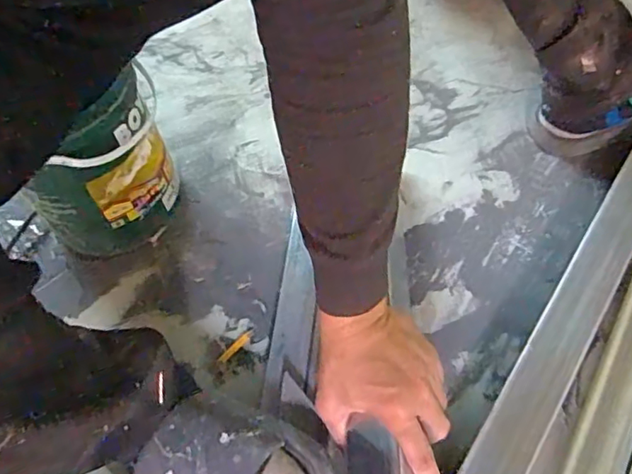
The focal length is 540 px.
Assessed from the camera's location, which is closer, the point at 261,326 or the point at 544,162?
the point at 261,326

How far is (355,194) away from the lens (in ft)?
1.25

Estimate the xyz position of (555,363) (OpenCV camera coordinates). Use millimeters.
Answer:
(225, 120, 497)

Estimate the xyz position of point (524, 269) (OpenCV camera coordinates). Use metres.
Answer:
(0.241, 0.037, 0.611)

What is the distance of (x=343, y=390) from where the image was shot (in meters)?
0.44

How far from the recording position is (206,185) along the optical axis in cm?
71.9

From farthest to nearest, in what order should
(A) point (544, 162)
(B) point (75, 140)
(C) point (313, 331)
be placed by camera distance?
(A) point (544, 162) > (C) point (313, 331) > (B) point (75, 140)

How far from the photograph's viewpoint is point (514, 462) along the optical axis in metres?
0.46

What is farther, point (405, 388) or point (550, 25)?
point (550, 25)

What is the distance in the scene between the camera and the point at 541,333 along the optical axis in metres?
0.53

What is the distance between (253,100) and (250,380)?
413mm

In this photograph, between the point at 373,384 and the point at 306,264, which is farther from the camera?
the point at 306,264

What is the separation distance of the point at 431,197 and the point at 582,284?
21.2 centimetres

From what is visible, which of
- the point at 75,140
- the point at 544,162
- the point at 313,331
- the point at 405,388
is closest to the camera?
the point at 405,388

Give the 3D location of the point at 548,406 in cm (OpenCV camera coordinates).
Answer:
(20.9, 15.3, 47.7)

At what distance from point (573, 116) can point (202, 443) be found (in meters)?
0.55

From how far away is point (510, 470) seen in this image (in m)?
0.46

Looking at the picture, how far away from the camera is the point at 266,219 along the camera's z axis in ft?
2.23

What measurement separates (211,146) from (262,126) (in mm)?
76

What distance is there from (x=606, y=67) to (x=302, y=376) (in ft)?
1.57

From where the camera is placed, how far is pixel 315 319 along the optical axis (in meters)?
0.58

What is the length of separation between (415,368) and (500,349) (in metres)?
0.16

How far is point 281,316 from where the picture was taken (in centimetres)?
58.0
